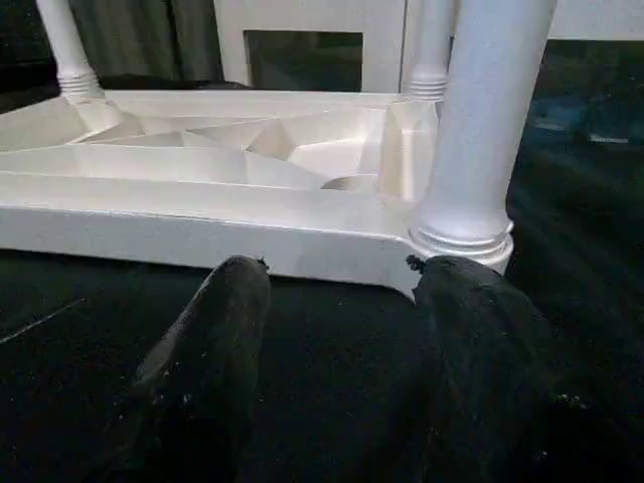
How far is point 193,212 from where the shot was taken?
0.887 ft

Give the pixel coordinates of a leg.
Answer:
(482, 131)

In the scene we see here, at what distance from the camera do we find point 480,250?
21.1cm
